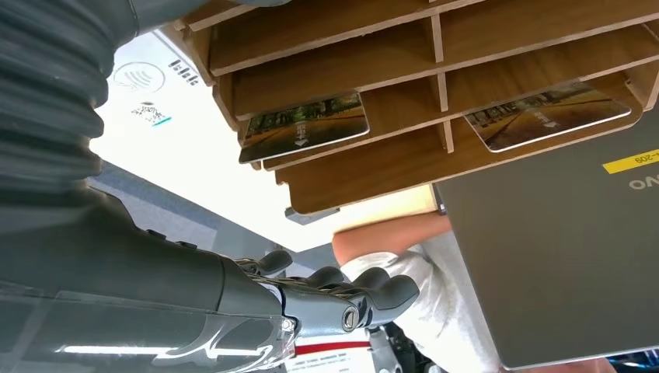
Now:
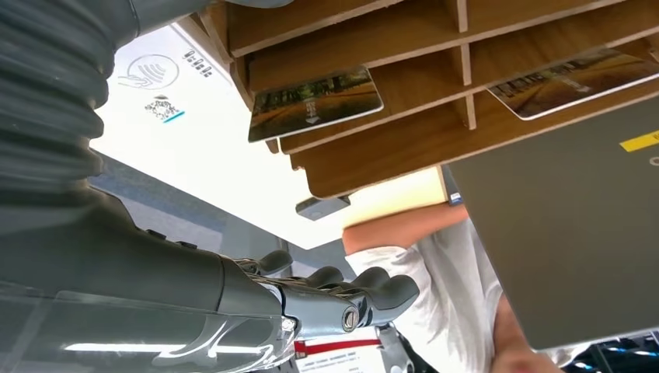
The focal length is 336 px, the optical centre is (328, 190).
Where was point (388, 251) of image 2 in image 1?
[380, 257]
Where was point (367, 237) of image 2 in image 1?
[358, 242]
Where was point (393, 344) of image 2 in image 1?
[383, 347]
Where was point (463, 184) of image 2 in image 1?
[448, 198]
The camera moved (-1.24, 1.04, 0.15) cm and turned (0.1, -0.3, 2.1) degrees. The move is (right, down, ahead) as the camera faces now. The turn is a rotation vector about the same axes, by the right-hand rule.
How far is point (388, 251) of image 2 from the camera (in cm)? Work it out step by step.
Same point in image 1: (380, 257)
Lens distortion: small
Without the rotation = (380, 257) rotated by (-0.1, 0.3, -2.1) degrees = (384, 256)
Disparity in y = 256 - 251 = 5 px, too small to triangulate
Estimated depth ~ 59.6 cm
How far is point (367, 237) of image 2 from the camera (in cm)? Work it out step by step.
Same point in image 1: (358, 242)
Lens distortion: small
Without the rotation = (358, 242) rotated by (-0.1, 0.3, -2.1) degrees = (362, 241)
Disparity in x = 362 - 367 = -5 px, too small to triangulate
Estimated depth ~ 60.8 cm
